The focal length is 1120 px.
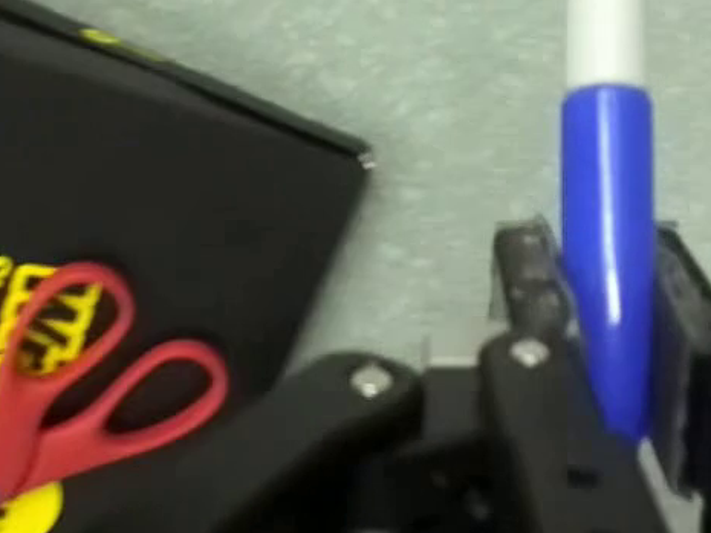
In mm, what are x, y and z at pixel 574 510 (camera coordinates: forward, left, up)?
(95, -18, -20)

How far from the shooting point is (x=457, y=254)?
377 millimetres

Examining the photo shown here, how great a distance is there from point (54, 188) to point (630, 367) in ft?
0.747

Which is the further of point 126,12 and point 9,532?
point 9,532

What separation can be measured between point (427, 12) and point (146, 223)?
109 mm

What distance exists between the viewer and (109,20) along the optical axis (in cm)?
35.6

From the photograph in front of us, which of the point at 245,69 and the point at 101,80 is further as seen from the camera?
the point at 245,69

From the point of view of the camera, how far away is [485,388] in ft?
0.404

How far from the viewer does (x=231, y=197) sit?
348 millimetres

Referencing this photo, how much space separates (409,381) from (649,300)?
4.7cm

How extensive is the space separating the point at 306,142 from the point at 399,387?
0.757 ft

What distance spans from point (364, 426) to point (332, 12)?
0.826 ft

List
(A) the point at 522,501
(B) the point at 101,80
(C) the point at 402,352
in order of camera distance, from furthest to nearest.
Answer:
1. (C) the point at 402,352
2. (B) the point at 101,80
3. (A) the point at 522,501

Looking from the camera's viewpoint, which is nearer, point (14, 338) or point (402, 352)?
point (14, 338)

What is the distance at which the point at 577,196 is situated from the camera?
0.160 metres

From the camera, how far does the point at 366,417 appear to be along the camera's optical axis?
0.378ft

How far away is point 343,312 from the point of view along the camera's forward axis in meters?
0.391

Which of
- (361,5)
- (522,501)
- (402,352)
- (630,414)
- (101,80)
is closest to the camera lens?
(522,501)

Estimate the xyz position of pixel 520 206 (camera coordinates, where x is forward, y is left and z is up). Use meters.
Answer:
(0.367, -0.054, 0.020)

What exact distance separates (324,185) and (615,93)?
196mm

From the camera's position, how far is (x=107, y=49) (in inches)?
13.46

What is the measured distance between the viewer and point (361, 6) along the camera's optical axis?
13.59 inches

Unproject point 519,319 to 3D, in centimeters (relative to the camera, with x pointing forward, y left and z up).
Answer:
(14.2, -2.1, -0.7)
